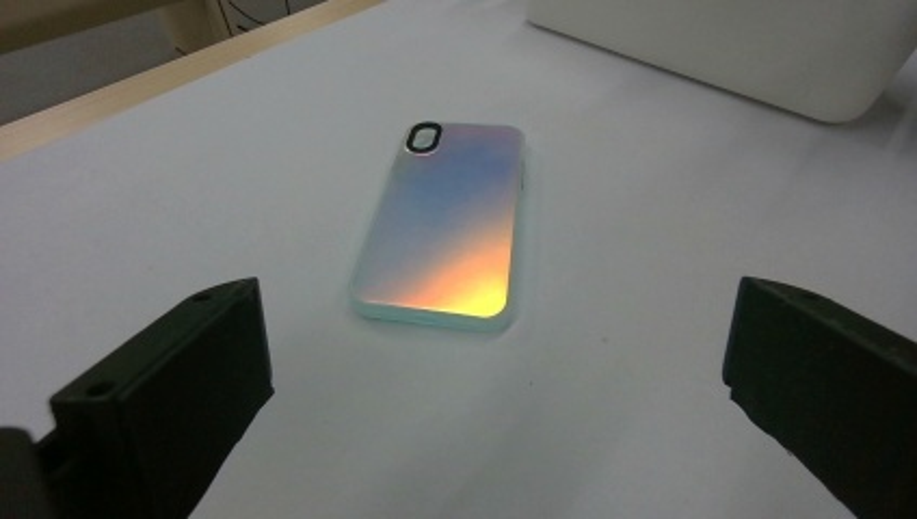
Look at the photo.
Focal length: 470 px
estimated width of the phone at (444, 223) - 7.6cm
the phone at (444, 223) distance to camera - 25.0cm
